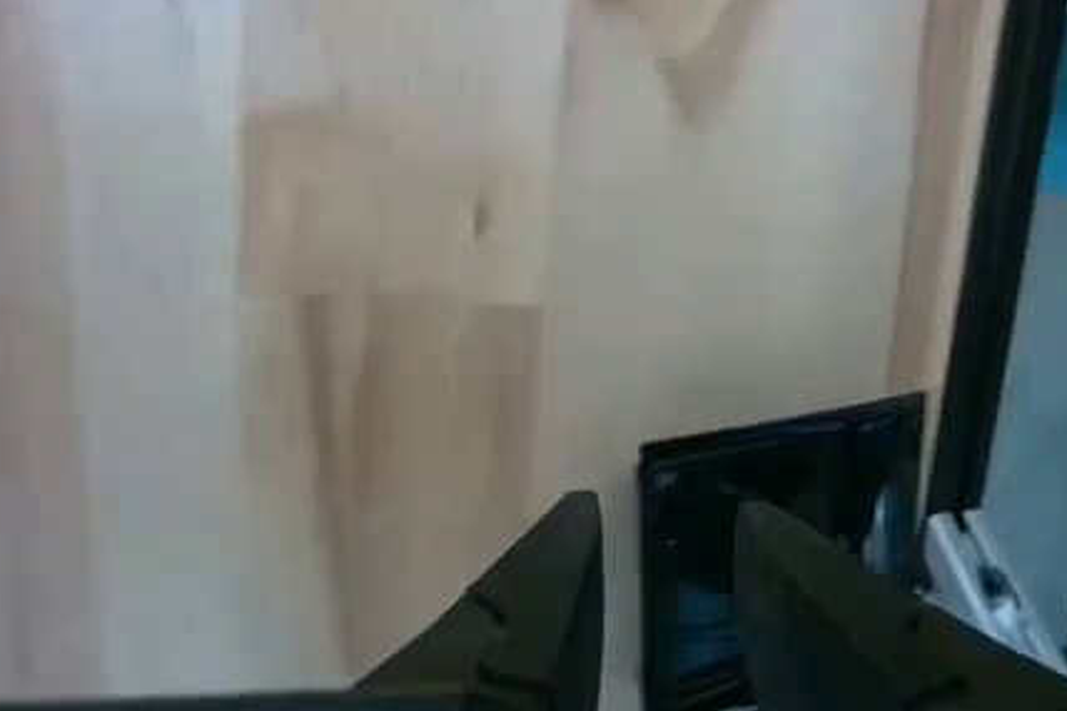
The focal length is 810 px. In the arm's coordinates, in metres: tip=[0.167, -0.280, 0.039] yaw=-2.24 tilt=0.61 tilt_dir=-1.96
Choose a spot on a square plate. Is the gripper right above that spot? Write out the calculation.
Square plate: pixel (694, 562)
Going straight down, the gripper lands at: (570, 481)
Offset right in the image ≈ 0.021 m
Offset up in the image ≈ -0.017 m
Image right, in the arm's axes = (cos(yaw), sin(yaw)) = (cos(-2.24), sin(-2.24)) = (-0.620, -0.784)
Image up, in the arm's axes = (-sin(yaw), cos(yaw)) = (0.784, -0.620)
Move = offset right × image right + offset up × image up = 0.021 × (-0.620, -0.784) + (-0.017) × (0.784, -0.620) = (-0.026, -0.006) m
Target = tip + move = (0.167, -0.280) + (-0.026, -0.006) = (0.141, -0.286) m
Length of the move = √((-0.026)² + (-0.006)²) = 0.027 m
Lined up (within 0.02 m)? 0.027 ≥ 0.02, so no
